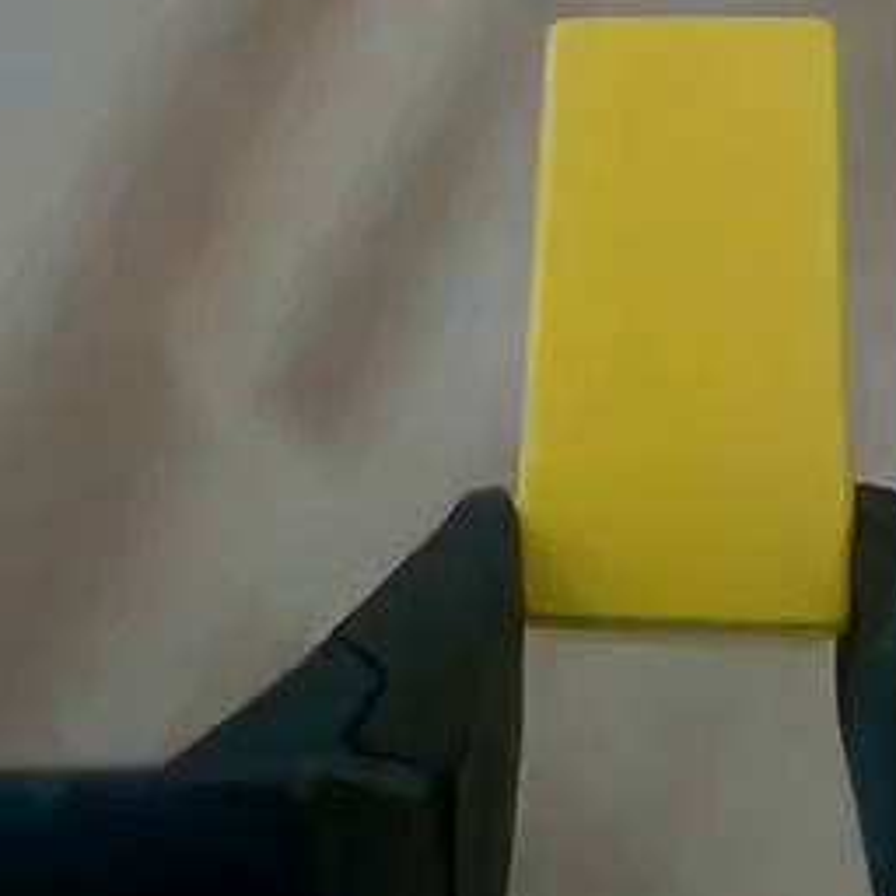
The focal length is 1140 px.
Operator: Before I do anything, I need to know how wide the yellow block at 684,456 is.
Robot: 0.027 meters
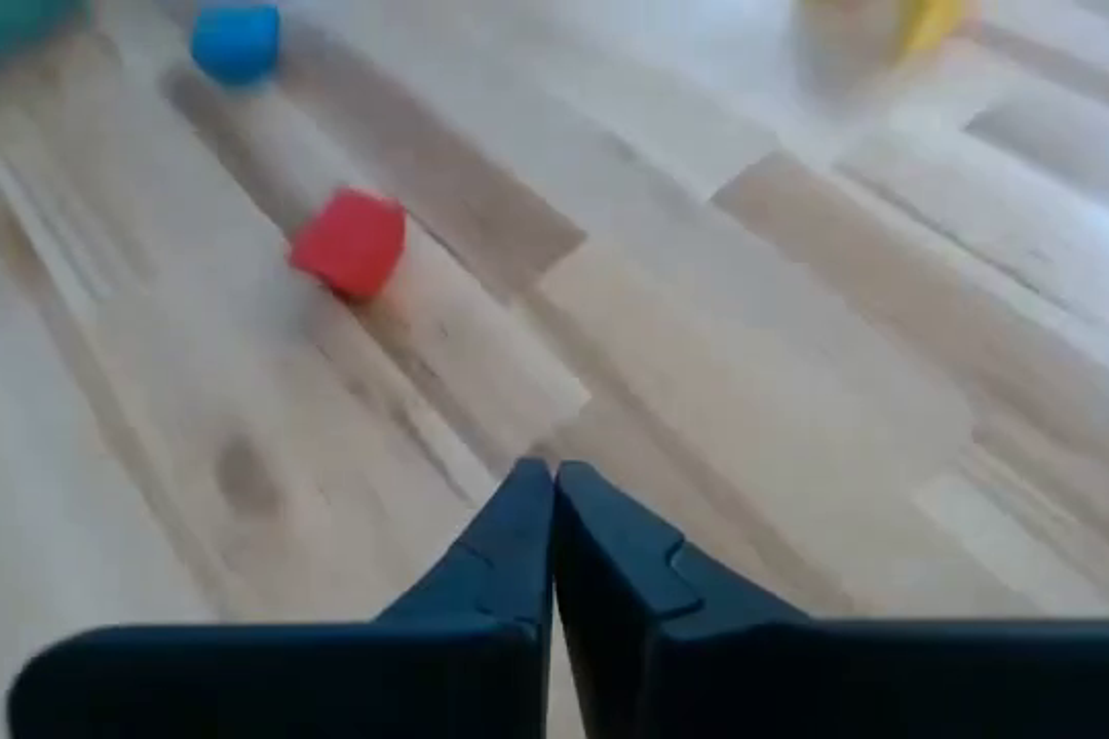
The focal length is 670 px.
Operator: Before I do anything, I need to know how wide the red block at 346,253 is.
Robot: 0.034 meters
